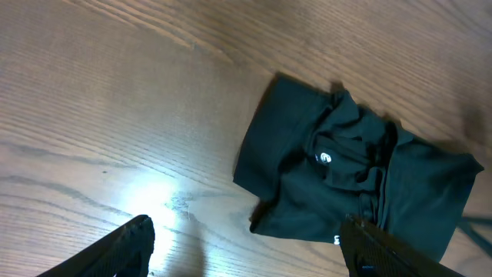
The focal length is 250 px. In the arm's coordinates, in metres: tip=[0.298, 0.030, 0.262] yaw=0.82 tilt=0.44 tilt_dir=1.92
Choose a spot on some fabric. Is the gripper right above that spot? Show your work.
Fabric: pixel (332, 162)
Spot straight below the gripper: (207, 149)
Error right in the picture ≈ 0.180 m
Error up in the picture ≈ -0.019 m
Picture right, in the arm's axes = (cos(yaw), sin(yaw)) = (cos(0.82), sin(0.82)) = (0.682, 0.731)
Picture up, in the arm's axes = (-sin(yaw), cos(yaw)) = (-0.731, 0.682)
Move = error right × picture right + error up × picture up = 0.180 × (0.682, 0.731) + (-0.019) × (-0.731, 0.682) = (0.137, 0.119) m
Goal = tip + move = (0.298, 0.030) + (0.137, 0.119) = (0.435, 0.149) m
Distance to move = √(0.137² + 0.119²) = 0.181 m
Lined up (within 0.02 m)? 0.181 ≥ 0.02, so no
